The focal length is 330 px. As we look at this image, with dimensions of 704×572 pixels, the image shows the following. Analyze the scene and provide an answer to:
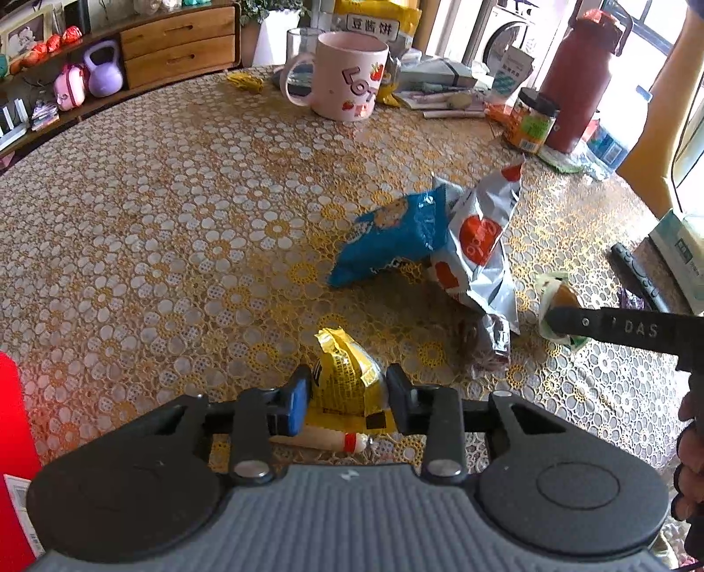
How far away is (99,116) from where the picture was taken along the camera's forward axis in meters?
0.328

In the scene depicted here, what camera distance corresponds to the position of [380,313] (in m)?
0.225

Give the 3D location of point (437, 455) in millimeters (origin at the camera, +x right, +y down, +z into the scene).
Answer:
(20, 35, 64)

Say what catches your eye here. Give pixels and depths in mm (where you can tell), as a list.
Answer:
- blue bag (392, 238): 201 mm
- yellow packet (348, 379): 135 mm
- small white sausage stick (326, 440): 165 mm
- pink mug (348, 75): 299 mm
- round table (185, 211): 249 mm
- red box (13, 440)

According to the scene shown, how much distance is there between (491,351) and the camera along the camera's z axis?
0.191 metres

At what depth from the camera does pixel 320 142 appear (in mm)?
324

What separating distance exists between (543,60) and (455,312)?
2.320 meters

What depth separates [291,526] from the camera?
1.77 inches

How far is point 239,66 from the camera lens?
4.133 ft

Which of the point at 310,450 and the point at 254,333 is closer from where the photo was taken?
the point at 310,450

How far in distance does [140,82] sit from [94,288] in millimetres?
1429

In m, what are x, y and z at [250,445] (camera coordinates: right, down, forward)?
(-0.022, 0.035, 0.067)

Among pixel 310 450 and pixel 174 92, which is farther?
pixel 174 92

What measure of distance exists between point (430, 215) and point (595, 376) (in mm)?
204

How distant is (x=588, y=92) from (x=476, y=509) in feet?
1.880

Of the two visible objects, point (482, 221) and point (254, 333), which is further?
point (254, 333)

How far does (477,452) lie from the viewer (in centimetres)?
17.3

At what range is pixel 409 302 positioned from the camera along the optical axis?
23.2cm
